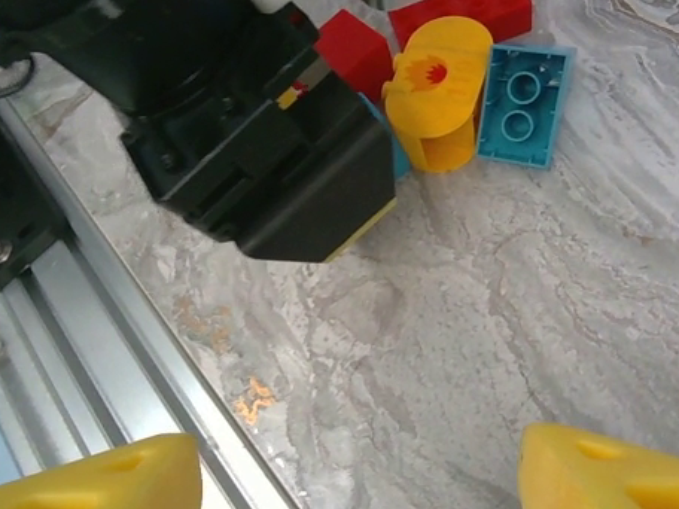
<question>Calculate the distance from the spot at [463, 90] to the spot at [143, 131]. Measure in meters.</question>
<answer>0.134 meters</answer>
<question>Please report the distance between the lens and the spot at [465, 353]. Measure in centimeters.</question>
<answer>23.0 centimeters</answer>
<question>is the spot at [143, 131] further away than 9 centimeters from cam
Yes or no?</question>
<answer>yes</answer>
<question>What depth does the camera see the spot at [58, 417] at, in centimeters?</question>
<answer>27.0 centimeters</answer>
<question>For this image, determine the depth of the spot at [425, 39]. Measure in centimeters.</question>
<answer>25.3 centimeters</answer>
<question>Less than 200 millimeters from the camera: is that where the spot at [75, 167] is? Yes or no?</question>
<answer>no</answer>
